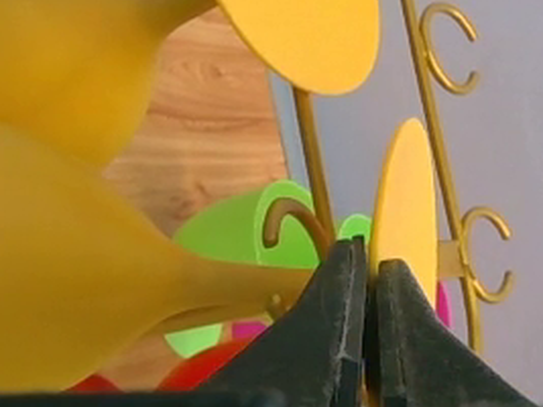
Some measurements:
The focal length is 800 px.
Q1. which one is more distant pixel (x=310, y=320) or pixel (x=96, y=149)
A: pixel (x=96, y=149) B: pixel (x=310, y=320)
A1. A

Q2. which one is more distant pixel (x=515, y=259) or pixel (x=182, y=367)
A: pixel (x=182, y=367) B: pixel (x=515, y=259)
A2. B

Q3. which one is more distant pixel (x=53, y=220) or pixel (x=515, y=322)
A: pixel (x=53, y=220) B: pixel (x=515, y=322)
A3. B

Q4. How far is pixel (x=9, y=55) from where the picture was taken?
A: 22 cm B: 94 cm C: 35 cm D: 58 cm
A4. A

